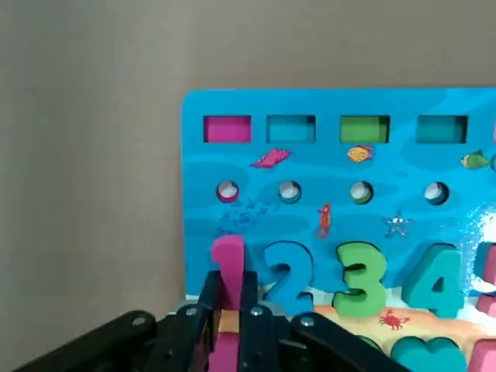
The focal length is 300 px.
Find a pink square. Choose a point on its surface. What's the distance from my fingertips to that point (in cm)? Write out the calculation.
Where the fingertips would meet: pixel (233, 287), depth ~ 15.6 cm
Pink square: pixel (221, 129), depth ~ 15.9 cm
Ahead = object depth - fingertip depth = 15.9 - 15.6 = 0.3 cm
Right of the fingertips ~ -0.7 cm
Down from the fingertips ~ -8.3 cm
Distance = sqrt(ahead**2 + right**2 + down**2) = sqrt(0.3**2 + (-0.7)**2 + (-8.3)**2) = 8.3 cm
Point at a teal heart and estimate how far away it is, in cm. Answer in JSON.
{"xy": [438, 354], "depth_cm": 16.1}
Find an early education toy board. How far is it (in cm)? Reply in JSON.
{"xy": [357, 193], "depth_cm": 16.0}
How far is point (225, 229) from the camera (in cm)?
16.3
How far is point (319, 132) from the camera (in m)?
0.156
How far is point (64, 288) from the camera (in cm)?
17.6
